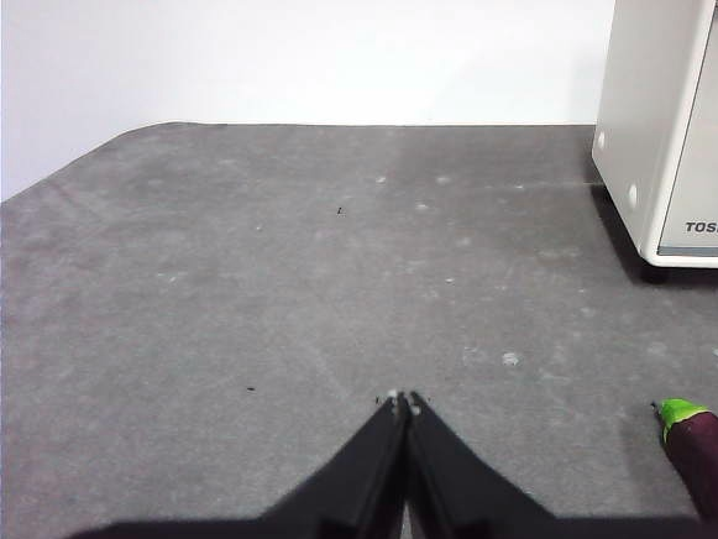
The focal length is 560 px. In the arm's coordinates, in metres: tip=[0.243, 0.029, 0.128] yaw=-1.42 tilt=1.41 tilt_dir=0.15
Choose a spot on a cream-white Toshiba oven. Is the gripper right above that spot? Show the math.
Cream-white Toshiba oven: pixel (693, 139)
Going straight down, the gripper lands: below the image
Offset right in the image ≈ 0.166 m
Offset up in the image ≈ 0.234 m
Image right, in the arm's axes = (cos(yaw), sin(yaw)) = (cos(-1.42), sin(-1.42)) = (0.150, -0.989)
Image up, in the arm's axes = (-sin(yaw), cos(yaw)) = (0.989, 0.150)
Move = offset right × image right + offset up × image up = 0.166 × (0.150, -0.989) + 0.234 × (0.989, 0.150) = (0.256, -0.129) m
Goal = tip + move = (0.243, 0.029) + (0.256, -0.129) = (0.499, -0.100) m
Length of the move = √(0.256² + (-0.129)²) = 0.287 m
Lined up (within 0.02 m)? 0.287 ≥ 0.02, so no
